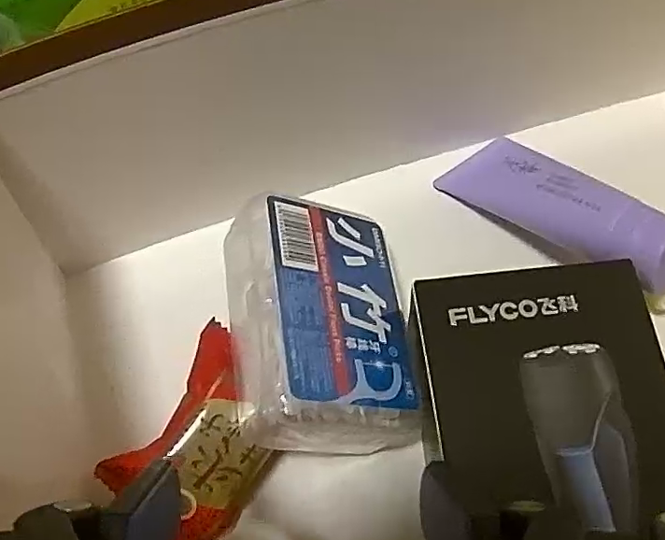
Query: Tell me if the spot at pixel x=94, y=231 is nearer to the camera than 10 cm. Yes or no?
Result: no
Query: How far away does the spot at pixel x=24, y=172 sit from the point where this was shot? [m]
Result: 0.229 m
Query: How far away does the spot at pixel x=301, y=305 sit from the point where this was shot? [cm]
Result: 21.6 cm
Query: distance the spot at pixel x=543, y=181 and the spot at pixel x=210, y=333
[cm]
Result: 13.9 cm
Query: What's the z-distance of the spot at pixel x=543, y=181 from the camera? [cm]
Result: 26.2 cm
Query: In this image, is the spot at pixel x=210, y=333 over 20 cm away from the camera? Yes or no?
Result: yes
